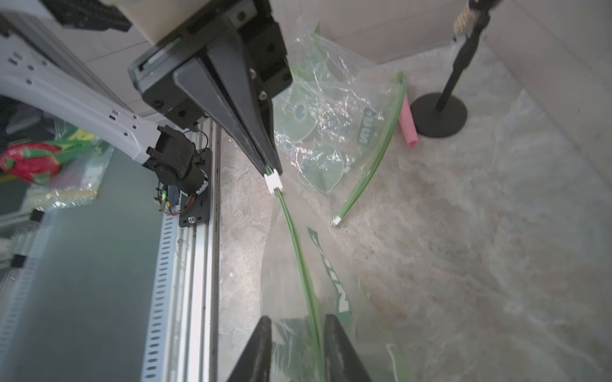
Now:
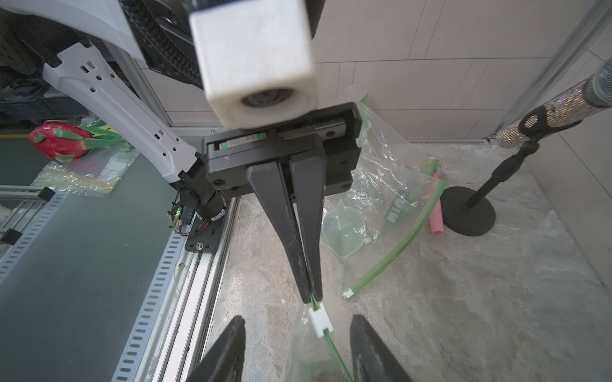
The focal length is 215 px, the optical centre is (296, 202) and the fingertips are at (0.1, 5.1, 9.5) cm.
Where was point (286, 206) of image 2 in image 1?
[218, 95]
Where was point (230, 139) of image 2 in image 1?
[151, 57]
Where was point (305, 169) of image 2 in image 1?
[222, 52]
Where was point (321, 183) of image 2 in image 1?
[244, 63]
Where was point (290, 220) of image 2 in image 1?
[226, 107]
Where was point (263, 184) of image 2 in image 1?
[190, 82]
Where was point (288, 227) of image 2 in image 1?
[226, 113]
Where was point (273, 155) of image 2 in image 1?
[191, 52]
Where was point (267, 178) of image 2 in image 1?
[193, 75]
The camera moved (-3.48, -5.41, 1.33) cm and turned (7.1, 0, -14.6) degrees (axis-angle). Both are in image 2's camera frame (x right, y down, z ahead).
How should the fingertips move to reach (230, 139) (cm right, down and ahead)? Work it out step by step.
Match in image 1: (151, 57)
Lens distortion: small
Corrected for the turn = (151, 57) rotated by (-7.1, 0, 14.6) degrees = (197, 64)
Shift in y = 64 − 139 = -75 px
Pixels from centre = 64 − 202 = -138 px
Depth = (focal length × move down − pixels from centre × move ahead) / shift = (215 × (-5.41) − (-138) × 1.33) / (-75) = (-1163.15 − (-183.54)) / (-75) = -979.61 / (-75) = 13.1 cm
Right of the camera ≈ -4.0 cm
Down from the camera ≈ -3.5 cm
From the fingertips = (right, down, depth) − fingertips = (-4.0, -3.5, 13.1) − (0.1, 5.1, 9.5) = (-4.1, -8.6, 3.6) cm
Would the fingertips close on that exact spot? no
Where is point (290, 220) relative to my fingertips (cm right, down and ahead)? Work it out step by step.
Match in image 1: (226, 107)
Lens distortion: small, but non-square pixels can throw off triangulation
Estimated depth ≈ 13.5 cm
Right of the camera = (x − centre x) × depth / focal length = (290 − 296) × 13.5 / 215 = -0.4 cm
Down from the camera = (y − centre y) × depth / focal length = (220 − 202) × 13.5 / 215 = 1.1 cm
From the fingertips = (right, down, depth) − fingertips = (-0.4, 1.1, 13.5) − (0.1, 5.1, 9.5) = (-0.5, -4.0, 4.0) cm
Would the fingertips close on that exact spot? no
